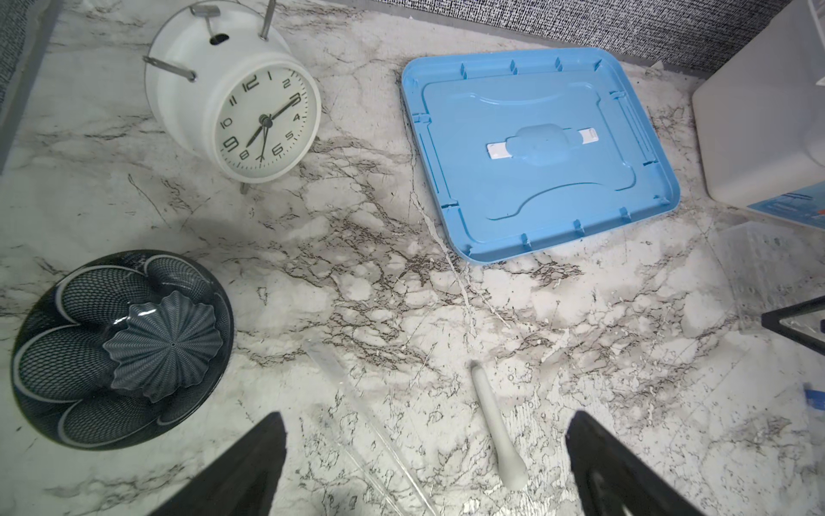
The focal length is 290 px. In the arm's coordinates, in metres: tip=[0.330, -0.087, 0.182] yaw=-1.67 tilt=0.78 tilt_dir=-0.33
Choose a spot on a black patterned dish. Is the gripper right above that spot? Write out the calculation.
Black patterned dish: pixel (120, 348)
Where the gripper would land: (378, 385)
Offset right in the image ≈ -0.188 m
Offset up in the image ≈ 0.031 m
Image right, in the arm's axes = (cos(yaw), sin(yaw)) = (cos(-1.67), sin(-1.67)) = (-0.099, -0.995)
Image up, in the arm's axes = (-sin(yaw), cos(yaw)) = (0.995, -0.099)
Move = offset right * image right + offset up * image up = -0.188 * (-0.099, -0.995) + 0.031 * (0.995, -0.099) = (0.049, 0.184) m
Goal = tip + move = (0.330, -0.087) + (0.049, 0.184) = (0.379, 0.097) m
Distance to move = sqrt(0.049^2 + 0.184^2) = 0.190 m
Lined up (within 0.02 m)? 0.190 >= 0.02, so no
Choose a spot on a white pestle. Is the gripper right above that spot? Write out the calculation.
White pestle: pixel (495, 429)
Where the gripper would land: (378, 385)
Offset right in the image ≈ 0.106 m
Offset up in the image ≈ -0.036 m
Image right, in the arm's axes = (cos(yaw), sin(yaw)) = (cos(-1.67), sin(-1.67)) = (-0.099, -0.995)
Image up, in the arm's axes = (-sin(yaw), cos(yaw)) = (0.995, -0.099)
Move = offset right * image right + offset up * image up = 0.106 * (-0.099, -0.995) + (-0.036) * (0.995, -0.099) = (-0.046, -0.102) m
Goal = tip + move = (0.330, -0.087) + (-0.046, -0.102) = (0.284, -0.189) m
Distance to move = sqrt((-0.046)^2 + (-0.102)^2) = 0.112 m
Lined up (within 0.02 m)? 0.112 >= 0.02, so no
